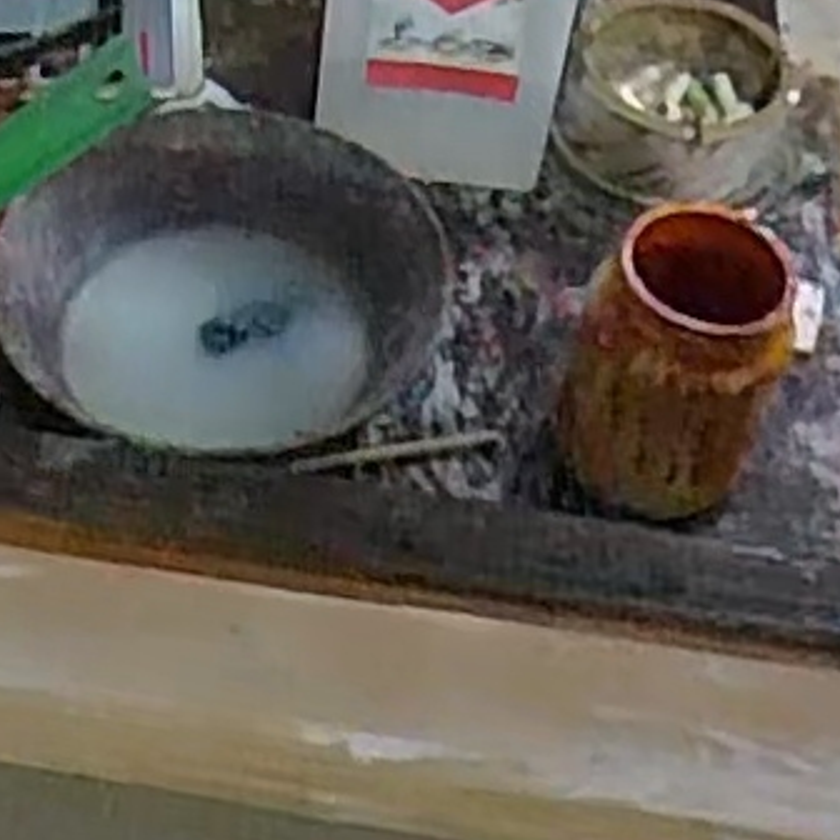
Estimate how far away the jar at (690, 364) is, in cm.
53.0
